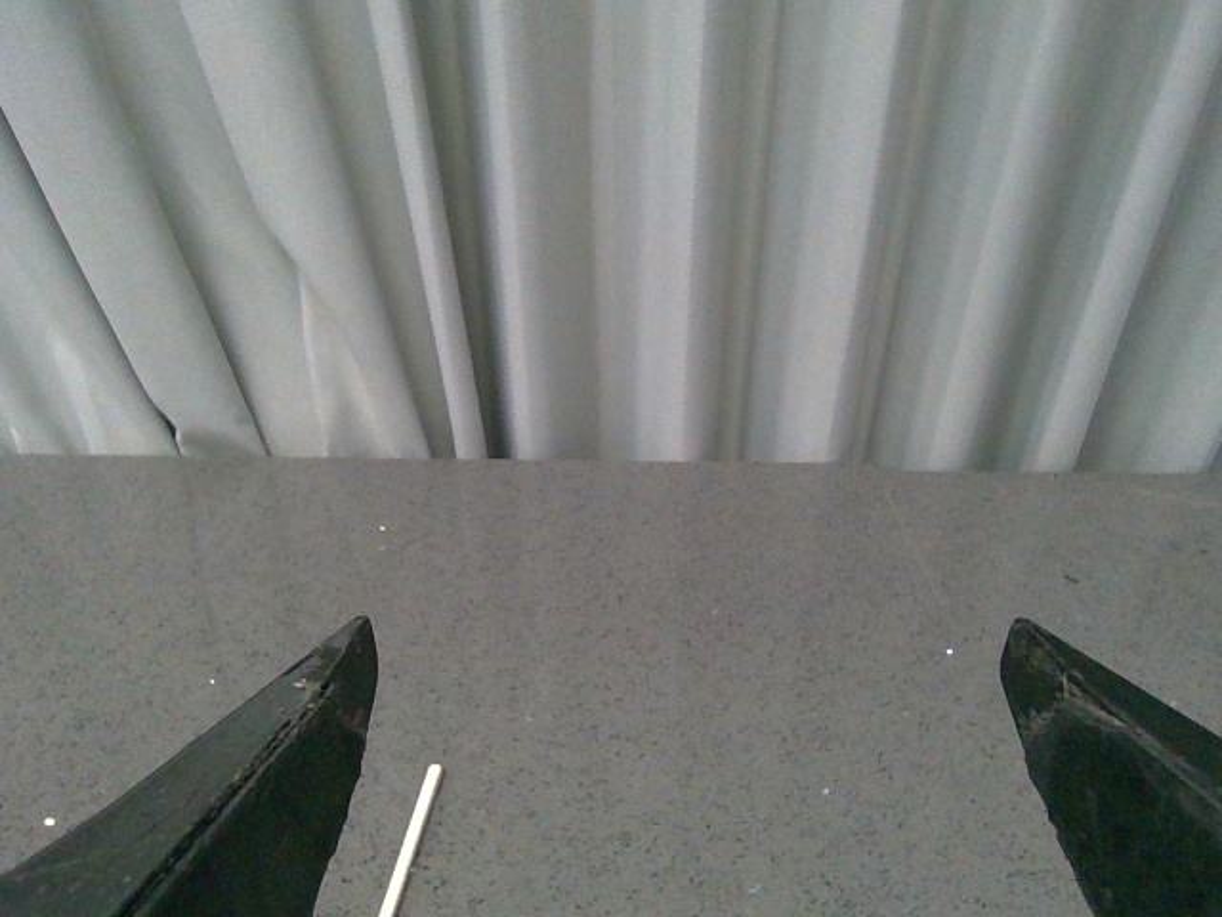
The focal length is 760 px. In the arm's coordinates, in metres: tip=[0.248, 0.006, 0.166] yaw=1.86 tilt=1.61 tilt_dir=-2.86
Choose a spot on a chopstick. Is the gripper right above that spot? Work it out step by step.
Chopstick: pixel (411, 847)
Going straight down, the gripper lands: below the image
Offset right in the image ≈ -0.115 m
Offset up in the image ≈ 0.161 m
Image right, in the arm's axes = (cos(yaw), sin(yaw)) = (cos(1.86), sin(1.86)) = (-0.285, 0.958)
Image up, in the arm's axes = (-sin(yaw), cos(yaw)) = (-0.958, -0.285)
Move = offset right · image right + offset up · image up = -0.115 · (-0.285, 0.958) + 0.161 · (-0.958, -0.285) = (-0.121, -0.156) m
Goal = tip + move = (0.248, 0.006) + (-0.121, -0.156) = (0.127, -0.150) m
Distance to move = √((-0.121)² + (-0.156)²) = 0.197 m
Lined up (within 0.02 m)? 0.197 ≥ 0.02, so no
